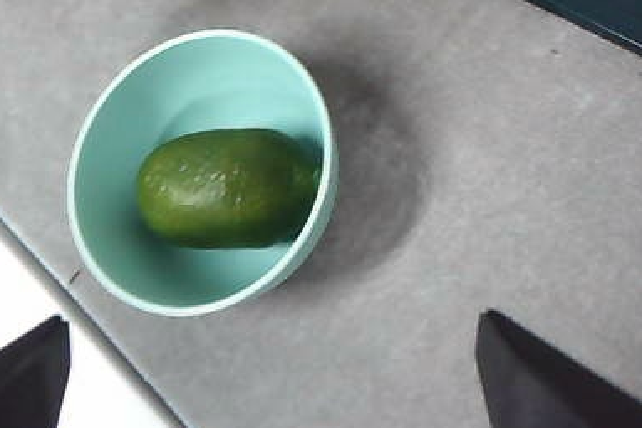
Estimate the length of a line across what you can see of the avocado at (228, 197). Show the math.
True size ~ 5.0 cm
Edge pixels: (226, 129), (231, 248)
Size in the image = sqrt((231 - 226)**2 + (248 - 129)**2) = 119 px
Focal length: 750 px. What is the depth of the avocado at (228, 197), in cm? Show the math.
Depth = focal length * true size / size in the image = 750 * 5.0 / 119 = 31.5 cm
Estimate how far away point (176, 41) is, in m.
0.329
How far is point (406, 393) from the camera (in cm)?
30.5
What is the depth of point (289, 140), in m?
0.320
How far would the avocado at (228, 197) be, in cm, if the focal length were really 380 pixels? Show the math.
Depth = focal length * true size / size in the image = 380 * 5.0 / 119 = 16.0 cm
